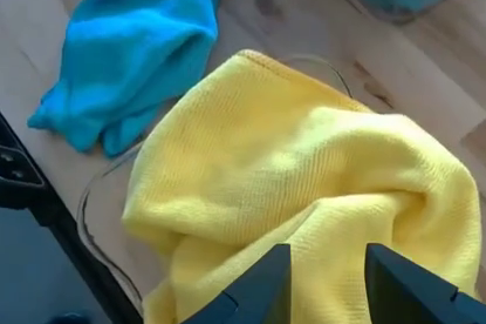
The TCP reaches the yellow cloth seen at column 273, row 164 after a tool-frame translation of 0.02 meters to the left, 0.00 meters up and 0.08 meters forward.
